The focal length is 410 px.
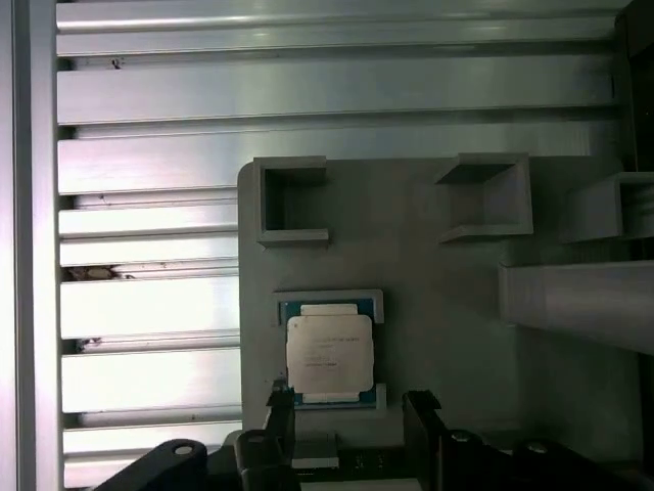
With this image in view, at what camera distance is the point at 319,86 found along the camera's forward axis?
229 millimetres

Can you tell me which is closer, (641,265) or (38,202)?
(641,265)

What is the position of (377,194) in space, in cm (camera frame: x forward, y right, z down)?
(22.1, 2.8, -3.0)

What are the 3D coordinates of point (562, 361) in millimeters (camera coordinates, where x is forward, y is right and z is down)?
(219, 129, 61)

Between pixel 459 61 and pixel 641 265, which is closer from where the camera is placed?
pixel 641 265

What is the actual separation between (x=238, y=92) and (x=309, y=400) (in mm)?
172

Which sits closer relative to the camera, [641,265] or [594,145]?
[641,265]

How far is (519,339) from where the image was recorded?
0.219 metres

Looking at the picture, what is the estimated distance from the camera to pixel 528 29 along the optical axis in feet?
0.768

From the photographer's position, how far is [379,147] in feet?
0.749

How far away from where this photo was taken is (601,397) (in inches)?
8.61

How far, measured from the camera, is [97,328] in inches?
8.68

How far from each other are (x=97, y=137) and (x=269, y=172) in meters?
0.115

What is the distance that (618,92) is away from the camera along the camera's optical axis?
228 mm

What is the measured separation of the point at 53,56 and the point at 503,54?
0.259 m

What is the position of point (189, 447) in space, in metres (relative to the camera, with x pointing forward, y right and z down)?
(0.101, -0.035, 0.050)

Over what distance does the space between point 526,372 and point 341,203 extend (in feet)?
0.449

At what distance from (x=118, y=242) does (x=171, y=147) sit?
0.061 meters

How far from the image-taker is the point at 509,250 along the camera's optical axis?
221 mm

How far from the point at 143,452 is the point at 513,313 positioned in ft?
0.700

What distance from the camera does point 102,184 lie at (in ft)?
0.736
